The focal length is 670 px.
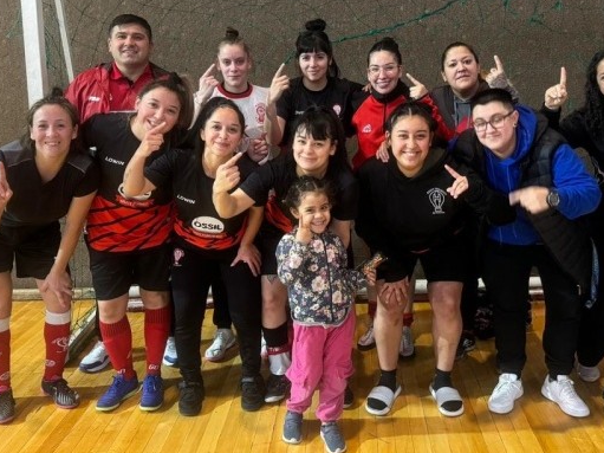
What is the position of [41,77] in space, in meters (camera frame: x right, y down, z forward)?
(-1.08, -0.62, 2.86)

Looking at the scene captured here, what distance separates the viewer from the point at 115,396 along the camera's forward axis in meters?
2.60

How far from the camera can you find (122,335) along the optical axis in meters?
2.61

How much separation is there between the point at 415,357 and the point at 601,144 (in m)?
1.21

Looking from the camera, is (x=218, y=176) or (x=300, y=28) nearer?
(x=218, y=176)

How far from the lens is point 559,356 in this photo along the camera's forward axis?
245 cm

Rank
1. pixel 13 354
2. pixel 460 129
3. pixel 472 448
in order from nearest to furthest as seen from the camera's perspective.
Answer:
pixel 472 448, pixel 460 129, pixel 13 354

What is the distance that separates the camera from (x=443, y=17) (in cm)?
363

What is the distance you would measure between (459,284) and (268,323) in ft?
2.44

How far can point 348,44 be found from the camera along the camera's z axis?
3685mm

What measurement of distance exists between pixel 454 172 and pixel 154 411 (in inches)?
56.1

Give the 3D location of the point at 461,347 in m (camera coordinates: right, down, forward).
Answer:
(0.72, 0.55, 2.97)

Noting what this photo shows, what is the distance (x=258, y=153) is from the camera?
102 inches

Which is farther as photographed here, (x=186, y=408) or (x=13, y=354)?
(x=13, y=354)

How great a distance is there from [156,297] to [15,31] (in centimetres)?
205

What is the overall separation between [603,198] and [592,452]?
911 millimetres

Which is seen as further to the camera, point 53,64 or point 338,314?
point 53,64

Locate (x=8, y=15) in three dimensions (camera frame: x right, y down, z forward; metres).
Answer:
(-1.59, -1.14, 3.75)

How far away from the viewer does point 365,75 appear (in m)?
3.74

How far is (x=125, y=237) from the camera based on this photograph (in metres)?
2.47

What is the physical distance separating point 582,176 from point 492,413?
92 centimetres

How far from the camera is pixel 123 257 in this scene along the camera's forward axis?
2516 millimetres

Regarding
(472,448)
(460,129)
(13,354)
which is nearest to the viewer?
(472,448)
